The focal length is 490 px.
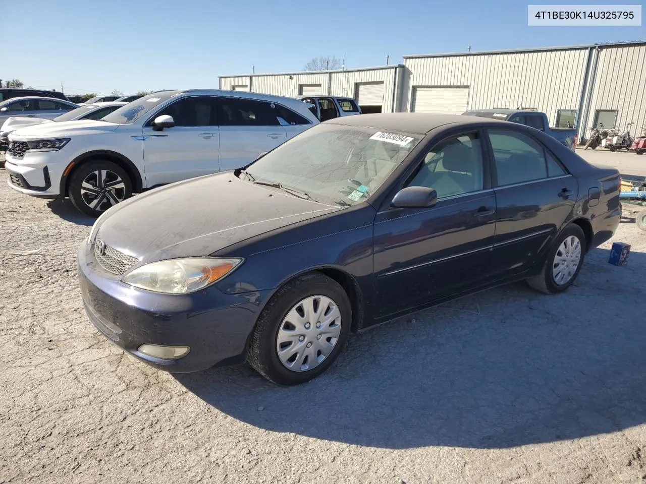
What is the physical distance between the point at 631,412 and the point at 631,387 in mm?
310

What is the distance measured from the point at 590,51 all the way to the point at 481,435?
27537 millimetres

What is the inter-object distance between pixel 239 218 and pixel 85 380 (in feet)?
4.35

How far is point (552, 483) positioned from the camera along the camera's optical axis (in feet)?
7.75

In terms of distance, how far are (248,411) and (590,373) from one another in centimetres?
230

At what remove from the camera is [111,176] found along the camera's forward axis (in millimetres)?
6660

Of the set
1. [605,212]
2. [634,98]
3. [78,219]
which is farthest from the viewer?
[634,98]

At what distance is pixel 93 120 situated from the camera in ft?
25.3

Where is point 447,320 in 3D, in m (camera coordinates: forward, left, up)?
(4.02, -1.01, -0.64)

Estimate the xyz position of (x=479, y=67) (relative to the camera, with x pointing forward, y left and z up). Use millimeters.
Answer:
(28719, -9067, 10122)

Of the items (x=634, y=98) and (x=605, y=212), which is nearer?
(x=605, y=212)

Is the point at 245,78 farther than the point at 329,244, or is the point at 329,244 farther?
the point at 245,78

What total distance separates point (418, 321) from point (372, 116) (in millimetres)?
1823

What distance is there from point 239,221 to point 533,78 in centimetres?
2807

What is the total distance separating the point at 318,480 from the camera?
7.54 ft

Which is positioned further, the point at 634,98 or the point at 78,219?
the point at 634,98

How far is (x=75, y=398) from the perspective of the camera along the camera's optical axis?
109 inches

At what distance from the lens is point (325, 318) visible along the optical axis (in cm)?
303

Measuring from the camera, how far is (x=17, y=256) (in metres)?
4.86

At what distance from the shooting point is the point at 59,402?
2.72m

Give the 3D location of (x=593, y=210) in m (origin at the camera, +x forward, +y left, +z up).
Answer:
(4.70, -2.57, 0.29)

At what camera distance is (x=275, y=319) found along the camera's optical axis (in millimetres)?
2783

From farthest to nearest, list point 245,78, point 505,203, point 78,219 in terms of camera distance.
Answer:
point 245,78 → point 78,219 → point 505,203
